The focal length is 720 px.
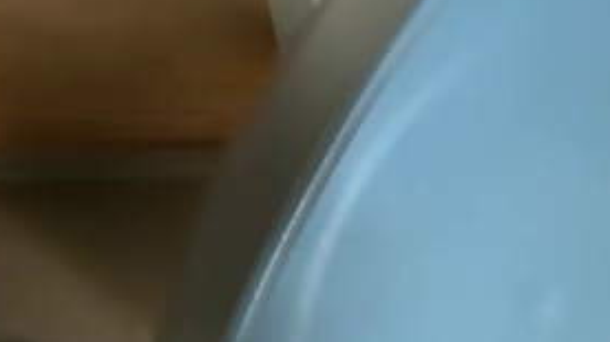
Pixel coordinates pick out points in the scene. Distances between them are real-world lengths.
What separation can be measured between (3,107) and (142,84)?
0.343 feet

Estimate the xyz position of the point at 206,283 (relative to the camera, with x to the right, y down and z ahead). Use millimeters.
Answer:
(-10, 12, 73)

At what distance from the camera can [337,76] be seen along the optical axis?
0.067m

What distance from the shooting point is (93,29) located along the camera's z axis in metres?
0.520

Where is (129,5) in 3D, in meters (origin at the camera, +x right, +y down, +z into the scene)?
(-0.137, -0.129, 0.544)

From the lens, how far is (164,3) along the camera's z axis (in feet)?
1.837

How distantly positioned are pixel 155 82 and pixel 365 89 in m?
0.481

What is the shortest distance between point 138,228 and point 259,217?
16.51 inches

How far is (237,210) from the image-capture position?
0.073 m

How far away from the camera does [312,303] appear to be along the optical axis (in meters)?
0.103

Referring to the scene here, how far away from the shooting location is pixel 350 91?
0.209 feet

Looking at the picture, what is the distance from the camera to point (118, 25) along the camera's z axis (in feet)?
1.745

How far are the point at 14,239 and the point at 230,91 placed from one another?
20.4 centimetres

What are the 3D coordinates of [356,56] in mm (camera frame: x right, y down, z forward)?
(4, -10, 66)

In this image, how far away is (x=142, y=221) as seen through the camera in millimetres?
475

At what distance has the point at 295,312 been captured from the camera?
0.334 ft

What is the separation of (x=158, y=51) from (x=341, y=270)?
0.462 meters
